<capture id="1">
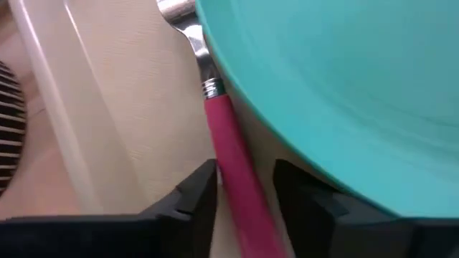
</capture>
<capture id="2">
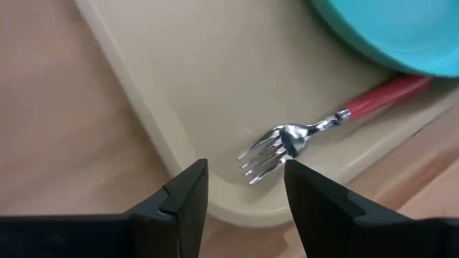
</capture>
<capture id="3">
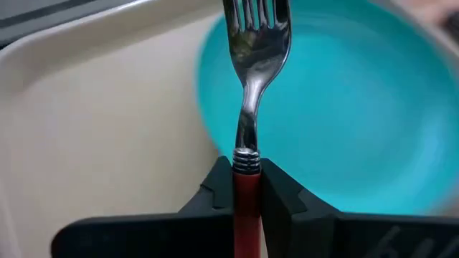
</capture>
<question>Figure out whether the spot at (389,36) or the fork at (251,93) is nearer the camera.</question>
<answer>the fork at (251,93)</answer>
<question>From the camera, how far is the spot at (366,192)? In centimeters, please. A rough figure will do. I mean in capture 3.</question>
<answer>~20 centimeters</answer>
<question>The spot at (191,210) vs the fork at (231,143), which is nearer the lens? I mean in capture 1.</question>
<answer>the spot at (191,210)</answer>
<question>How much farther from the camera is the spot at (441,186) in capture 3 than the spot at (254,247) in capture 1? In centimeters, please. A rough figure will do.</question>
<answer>9 centimeters</answer>
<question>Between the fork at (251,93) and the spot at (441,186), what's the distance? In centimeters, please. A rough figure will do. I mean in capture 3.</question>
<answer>~19 centimeters</answer>
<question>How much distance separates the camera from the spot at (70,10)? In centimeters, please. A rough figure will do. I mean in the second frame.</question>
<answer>~15 centimeters</answer>
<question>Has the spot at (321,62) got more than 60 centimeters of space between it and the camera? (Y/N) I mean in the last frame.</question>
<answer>N</answer>
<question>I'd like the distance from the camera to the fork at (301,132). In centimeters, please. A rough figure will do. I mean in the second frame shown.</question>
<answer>~18 centimeters</answer>
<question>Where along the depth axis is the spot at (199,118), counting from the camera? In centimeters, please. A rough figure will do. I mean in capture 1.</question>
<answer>~12 centimeters</answer>
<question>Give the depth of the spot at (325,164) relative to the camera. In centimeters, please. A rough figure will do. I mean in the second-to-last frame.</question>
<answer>~19 centimeters</answer>
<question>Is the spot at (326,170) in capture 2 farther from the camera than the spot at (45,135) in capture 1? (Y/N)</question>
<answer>Y</answer>
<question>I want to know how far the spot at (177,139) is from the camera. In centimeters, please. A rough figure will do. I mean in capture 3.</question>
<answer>~22 centimeters</answer>
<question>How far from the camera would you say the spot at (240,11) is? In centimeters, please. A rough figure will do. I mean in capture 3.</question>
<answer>~10 centimeters</answer>
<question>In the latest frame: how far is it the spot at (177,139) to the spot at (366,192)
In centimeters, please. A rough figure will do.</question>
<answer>~17 centimeters</answer>
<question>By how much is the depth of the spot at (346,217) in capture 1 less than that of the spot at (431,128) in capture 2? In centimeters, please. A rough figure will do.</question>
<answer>16 centimeters</answer>
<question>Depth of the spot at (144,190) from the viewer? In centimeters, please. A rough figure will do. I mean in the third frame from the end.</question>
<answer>~11 centimeters</answer>
